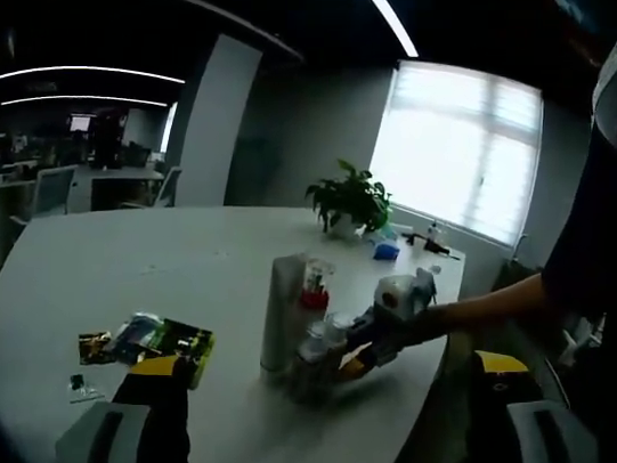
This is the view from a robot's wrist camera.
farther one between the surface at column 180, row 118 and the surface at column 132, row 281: The surface at column 180, row 118.
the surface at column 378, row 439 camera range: 20 centimeters.
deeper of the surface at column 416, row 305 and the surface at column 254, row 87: The surface at column 254, row 87.
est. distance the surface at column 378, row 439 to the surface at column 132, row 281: 53 centimeters.
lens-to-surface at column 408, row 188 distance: 239 centimeters.
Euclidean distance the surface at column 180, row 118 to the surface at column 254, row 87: 166 centimeters.
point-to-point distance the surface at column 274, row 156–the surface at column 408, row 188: 196 centimeters.
